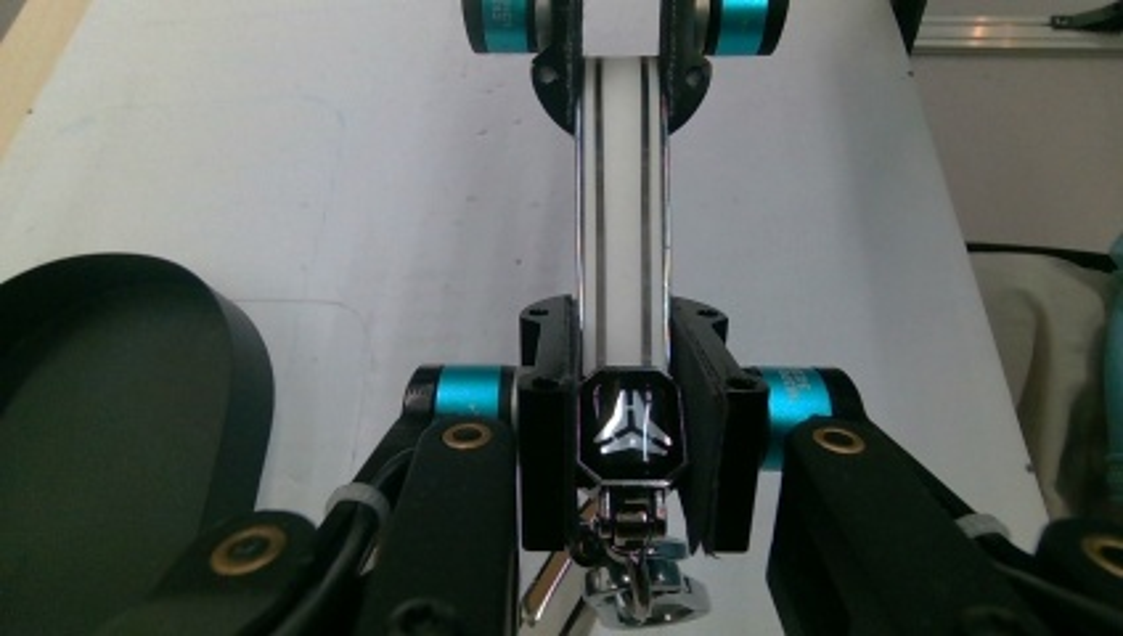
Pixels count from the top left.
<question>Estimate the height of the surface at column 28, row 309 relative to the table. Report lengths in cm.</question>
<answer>1.5</answer>
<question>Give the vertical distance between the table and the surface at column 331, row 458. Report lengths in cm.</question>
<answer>0.0</answer>
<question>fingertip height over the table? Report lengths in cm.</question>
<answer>12.6</answer>
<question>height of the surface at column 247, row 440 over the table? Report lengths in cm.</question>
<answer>1.5</answer>
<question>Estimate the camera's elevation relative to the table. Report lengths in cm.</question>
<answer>23.3</answer>
